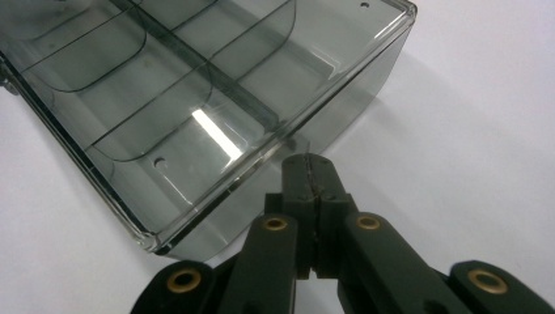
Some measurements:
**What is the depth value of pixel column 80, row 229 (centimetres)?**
That's 19.2 cm.

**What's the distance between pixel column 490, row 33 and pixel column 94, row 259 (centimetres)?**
~35.1 cm

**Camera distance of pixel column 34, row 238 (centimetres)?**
Depth: 19.0 cm.

